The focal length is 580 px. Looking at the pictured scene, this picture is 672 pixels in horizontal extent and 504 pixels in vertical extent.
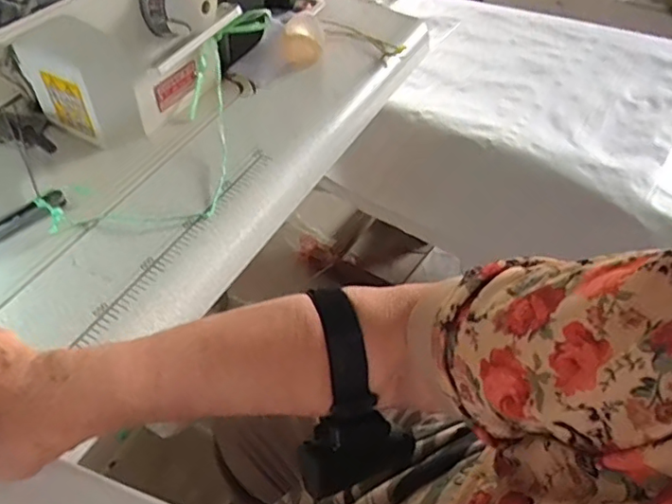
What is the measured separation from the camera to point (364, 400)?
1.059 ft

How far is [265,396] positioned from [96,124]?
302 millimetres

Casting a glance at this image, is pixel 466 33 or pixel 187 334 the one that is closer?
pixel 187 334

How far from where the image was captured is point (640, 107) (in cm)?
71.2

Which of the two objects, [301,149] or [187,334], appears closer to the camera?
[187,334]

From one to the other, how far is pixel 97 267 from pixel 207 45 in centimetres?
23.0

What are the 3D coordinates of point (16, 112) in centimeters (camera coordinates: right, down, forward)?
(-28.6, -12.4, 52.4)

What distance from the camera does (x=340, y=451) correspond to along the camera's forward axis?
33.4 cm

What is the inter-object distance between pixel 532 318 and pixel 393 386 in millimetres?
97

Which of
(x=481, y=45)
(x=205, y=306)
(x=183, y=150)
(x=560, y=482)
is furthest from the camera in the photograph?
(x=481, y=45)

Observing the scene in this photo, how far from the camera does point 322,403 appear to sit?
318 mm

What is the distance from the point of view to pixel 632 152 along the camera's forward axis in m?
0.684

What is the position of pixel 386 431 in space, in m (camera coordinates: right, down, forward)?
(0.031, 0.110, 0.347)

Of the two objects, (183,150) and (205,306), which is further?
(183,150)

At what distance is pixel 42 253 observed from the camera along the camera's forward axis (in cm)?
42.8

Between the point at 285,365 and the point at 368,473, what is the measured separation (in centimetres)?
9.1

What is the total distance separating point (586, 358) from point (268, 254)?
99.2cm

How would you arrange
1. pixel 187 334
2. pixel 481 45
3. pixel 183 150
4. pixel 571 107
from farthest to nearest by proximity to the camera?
pixel 481 45, pixel 571 107, pixel 183 150, pixel 187 334

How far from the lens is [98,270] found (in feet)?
1.386

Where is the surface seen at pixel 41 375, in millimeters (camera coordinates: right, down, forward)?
(-150, 63, 289)

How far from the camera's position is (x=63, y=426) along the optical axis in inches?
11.02

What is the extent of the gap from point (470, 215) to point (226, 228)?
386 millimetres

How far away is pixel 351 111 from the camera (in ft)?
1.818
